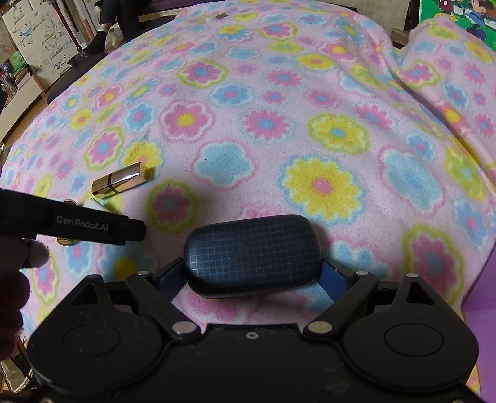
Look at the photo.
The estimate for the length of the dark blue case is 7 cm.
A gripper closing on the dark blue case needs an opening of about 4 cm.
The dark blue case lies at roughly 12 cm from the camera.
